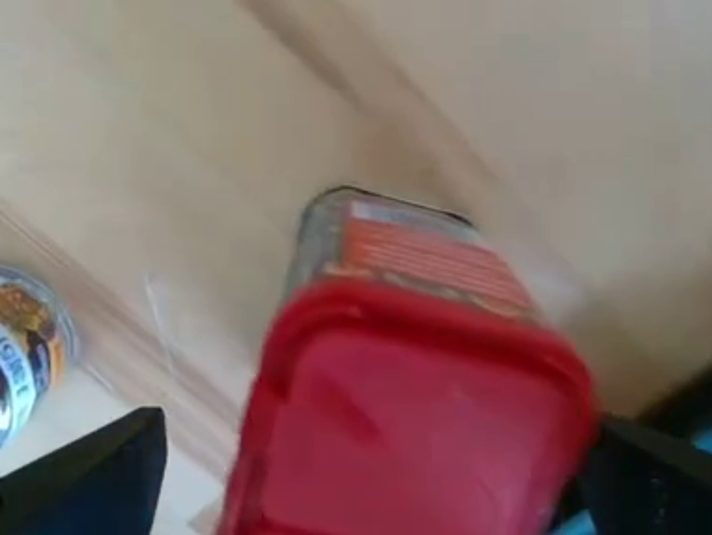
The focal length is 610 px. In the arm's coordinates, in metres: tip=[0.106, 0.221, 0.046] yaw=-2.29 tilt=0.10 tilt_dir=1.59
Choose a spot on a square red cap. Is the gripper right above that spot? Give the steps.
Square red cap: pixel (404, 470)
Going straight down, the gripper lands at: (376, 436)
Gap right in the picture ≈ 0.003 m
Gap up in the picture ≈ 0.008 m (measured in the arm's xy plane; from this camera angle, the point appears below the landing spot)
Picture right, in the arm's axes = (cos(yaw), sin(yaw)) = (cos(-2.29), sin(-2.29)) = (-0.659, -0.752)
Picture up, in the arm's axes = (-sin(yaw), cos(yaw)) = (0.752, -0.659)
Move = gap right * picture right + gap up * picture up = 0.003 * (-0.659, -0.752) + 0.008 * (0.752, -0.659) = (0.004, -0.008) m
Target = tip + move = (0.106, 0.221) + (0.004, -0.008) = (0.110, 0.213) m
Distance to move = sqrt(0.004^2 + (-0.008)^2) = 0.009 m
Lined up (within 0.02 m)? 0.009 < 0.02, so yes
